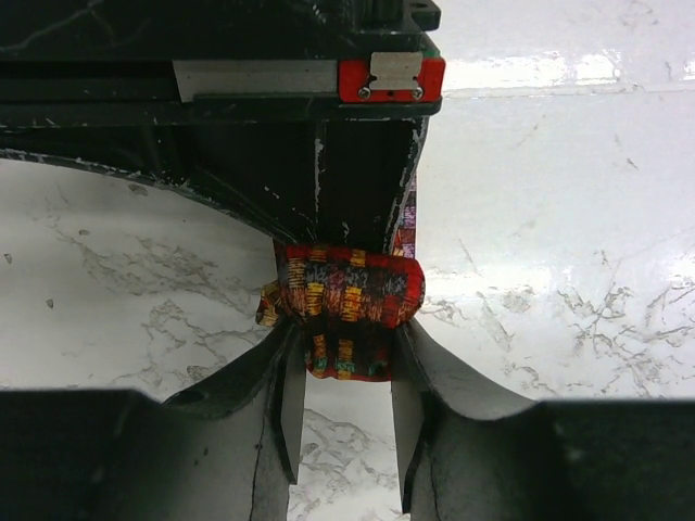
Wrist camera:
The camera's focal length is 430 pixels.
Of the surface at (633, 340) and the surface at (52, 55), the surface at (633, 340) is lower.
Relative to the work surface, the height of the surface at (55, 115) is 8.0 cm.
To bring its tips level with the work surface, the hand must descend 2.3 cm.
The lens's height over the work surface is 16.6 cm.
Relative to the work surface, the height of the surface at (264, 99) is 7.9 cm.
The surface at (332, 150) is 5.7 cm above the work surface.
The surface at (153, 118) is 7.8 cm above the work surface.
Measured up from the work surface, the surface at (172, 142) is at 6.4 cm.
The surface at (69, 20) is 9.3 cm above the work surface.
